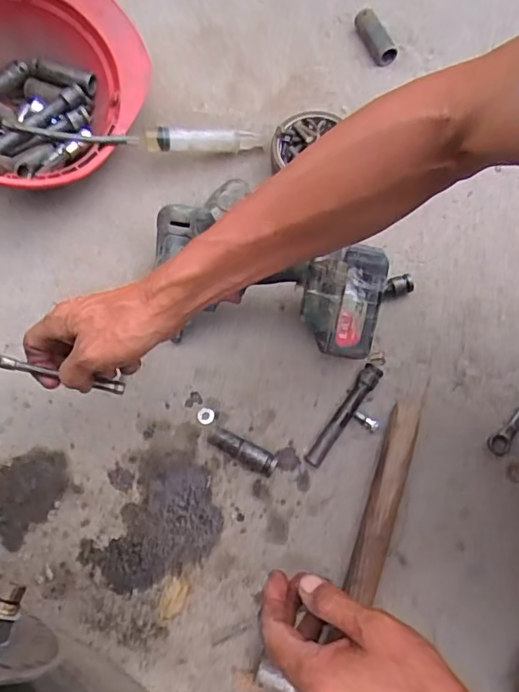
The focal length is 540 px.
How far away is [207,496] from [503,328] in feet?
1.283

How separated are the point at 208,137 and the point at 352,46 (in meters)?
0.265

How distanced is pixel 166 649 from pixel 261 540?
13.6 cm

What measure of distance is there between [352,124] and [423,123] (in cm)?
4.8

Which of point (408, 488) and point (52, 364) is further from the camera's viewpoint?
point (408, 488)

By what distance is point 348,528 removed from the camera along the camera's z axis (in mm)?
564

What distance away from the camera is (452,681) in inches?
12.76

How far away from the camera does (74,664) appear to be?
0.430m

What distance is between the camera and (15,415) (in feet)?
1.990

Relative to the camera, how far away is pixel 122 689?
1.322 feet

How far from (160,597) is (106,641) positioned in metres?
0.063

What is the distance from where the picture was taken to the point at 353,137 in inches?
14.41

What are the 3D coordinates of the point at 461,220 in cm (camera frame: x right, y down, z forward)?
(24.9, -15.5, 65.9)

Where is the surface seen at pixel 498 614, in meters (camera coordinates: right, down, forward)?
(0.240, 0.269, 0.537)

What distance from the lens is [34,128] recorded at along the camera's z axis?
63.7 centimetres

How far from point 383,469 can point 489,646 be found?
19.6cm

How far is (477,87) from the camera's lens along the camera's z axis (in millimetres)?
334

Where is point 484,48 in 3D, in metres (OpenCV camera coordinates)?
(0.345, -0.456, 0.818)

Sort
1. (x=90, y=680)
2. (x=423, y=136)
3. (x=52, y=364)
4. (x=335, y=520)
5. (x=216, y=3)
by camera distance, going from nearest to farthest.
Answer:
(x=423, y=136) → (x=90, y=680) → (x=52, y=364) → (x=335, y=520) → (x=216, y=3)

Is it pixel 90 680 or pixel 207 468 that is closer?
pixel 90 680

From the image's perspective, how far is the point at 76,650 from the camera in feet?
1.484

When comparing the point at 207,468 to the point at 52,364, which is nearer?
the point at 52,364

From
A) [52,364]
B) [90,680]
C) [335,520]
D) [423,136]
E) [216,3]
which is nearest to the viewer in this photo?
[423,136]
